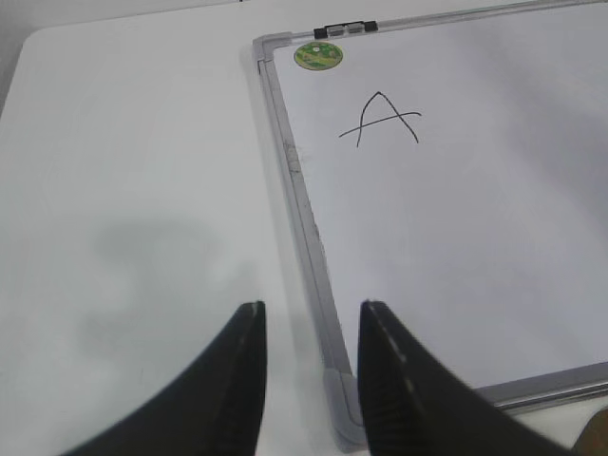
[INFO] the spot at pixel <379, 17> depth from viewpoint: 603 millimeters
[INFO] depth of the spot at pixel <21, 402>: 314 millimeters
[INFO] further back: the spot at pixel <290, 308> or the spot at pixel <115, 97>: The spot at pixel <115, 97>
